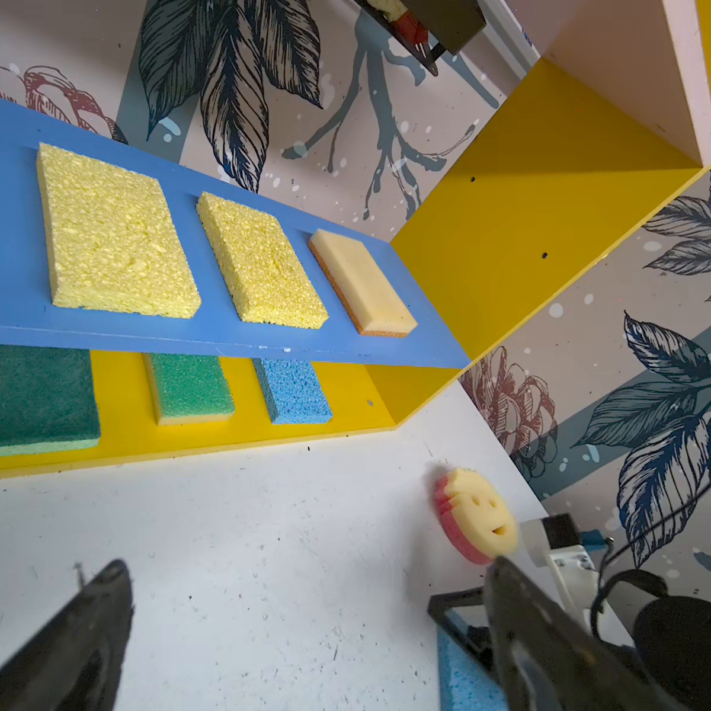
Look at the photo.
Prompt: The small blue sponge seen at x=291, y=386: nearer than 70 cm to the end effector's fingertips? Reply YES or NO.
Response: YES

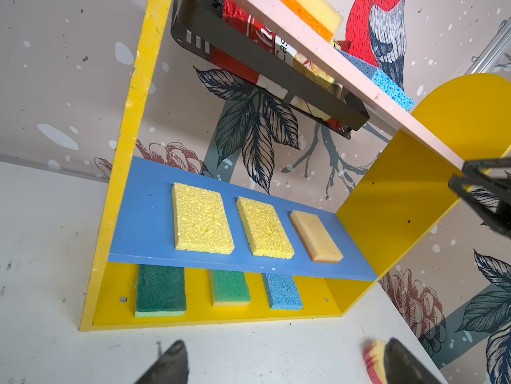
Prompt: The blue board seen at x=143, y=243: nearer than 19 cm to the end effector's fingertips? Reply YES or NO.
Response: NO

